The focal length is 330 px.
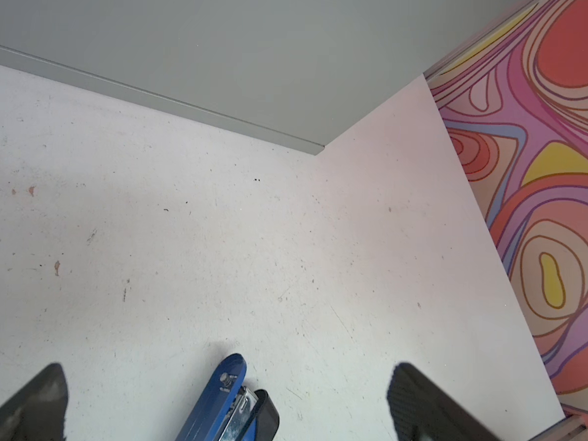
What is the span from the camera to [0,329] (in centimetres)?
19.9

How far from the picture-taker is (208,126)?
1.238ft

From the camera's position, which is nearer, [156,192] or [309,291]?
[156,192]

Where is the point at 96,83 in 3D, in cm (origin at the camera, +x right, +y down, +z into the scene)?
(-19.4, -12.6, 28.7)

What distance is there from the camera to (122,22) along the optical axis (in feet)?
0.78

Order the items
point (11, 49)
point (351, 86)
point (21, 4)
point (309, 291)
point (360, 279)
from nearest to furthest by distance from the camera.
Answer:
1. point (21, 4)
2. point (11, 49)
3. point (351, 86)
4. point (309, 291)
5. point (360, 279)

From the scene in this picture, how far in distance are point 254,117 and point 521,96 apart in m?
0.67

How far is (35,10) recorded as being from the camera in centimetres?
21.2

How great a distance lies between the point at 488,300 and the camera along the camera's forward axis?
2.155ft

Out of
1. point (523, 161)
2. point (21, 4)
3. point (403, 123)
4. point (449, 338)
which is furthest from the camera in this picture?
point (523, 161)

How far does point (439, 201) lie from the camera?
67.9 cm

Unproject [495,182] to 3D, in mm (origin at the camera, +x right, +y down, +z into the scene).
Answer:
(425, -82, 821)

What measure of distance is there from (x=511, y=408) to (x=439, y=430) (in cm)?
60.4

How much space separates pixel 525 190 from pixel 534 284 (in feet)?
0.57

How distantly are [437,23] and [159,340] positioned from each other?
1.160 feet

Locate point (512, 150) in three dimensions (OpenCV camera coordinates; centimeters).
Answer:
(44.8, -14.4, 80.0)

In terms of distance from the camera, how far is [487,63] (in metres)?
0.84

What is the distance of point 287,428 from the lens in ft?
1.06

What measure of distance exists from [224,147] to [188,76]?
3.74 inches

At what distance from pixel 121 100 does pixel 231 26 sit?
140mm

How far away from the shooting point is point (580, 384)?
0.71 meters

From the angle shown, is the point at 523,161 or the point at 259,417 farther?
the point at 523,161

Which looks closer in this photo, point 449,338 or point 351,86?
point 351,86
